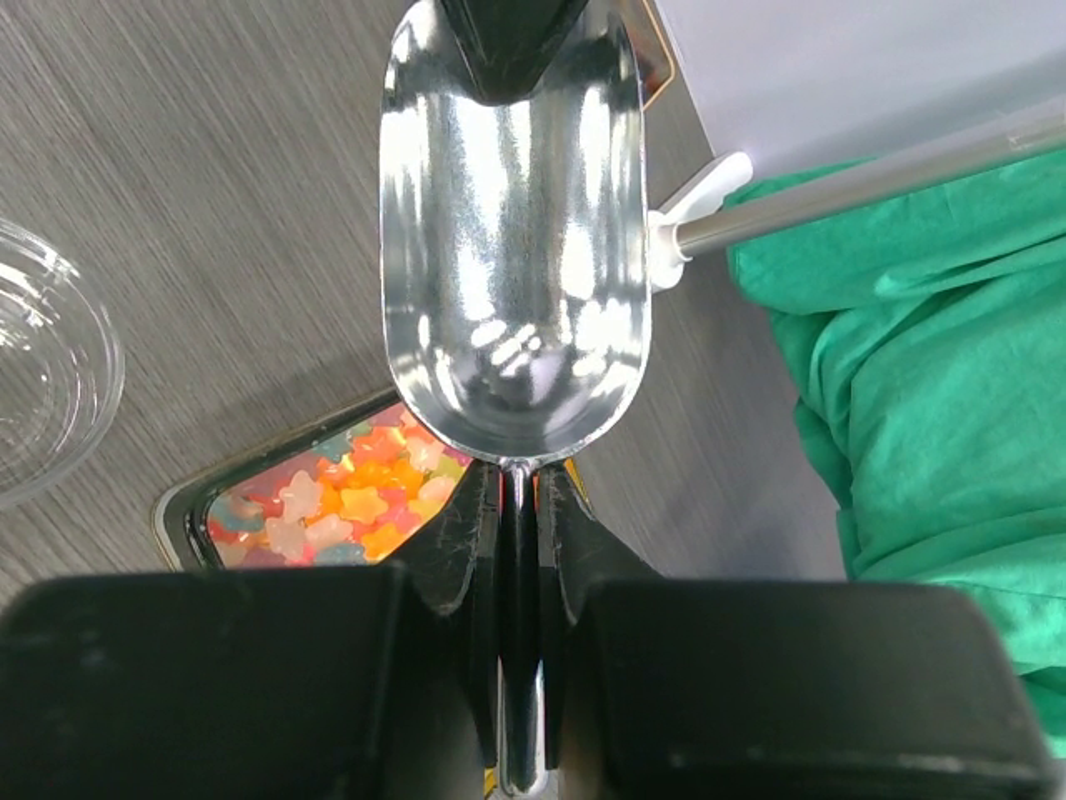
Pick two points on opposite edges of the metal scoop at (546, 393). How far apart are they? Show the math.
True size ≈ 4.9 cm
Endpoints: (405, 400), (635, 390)
Size in pixels = √((635 − 405)² + (400 − 390)²) = 230 px
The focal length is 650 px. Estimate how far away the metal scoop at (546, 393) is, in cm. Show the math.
Distance from the camera = focal length × true size / size in pixels = 650 × 4.9 / 230 = 13.8 cm
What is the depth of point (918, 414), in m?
0.354
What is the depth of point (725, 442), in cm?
54.1
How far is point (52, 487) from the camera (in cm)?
22.4
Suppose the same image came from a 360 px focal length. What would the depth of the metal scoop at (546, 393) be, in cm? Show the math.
Distance from the camera = focal length × true size / size in pixels = 360 × 4.9 / 230 = 7.7 cm
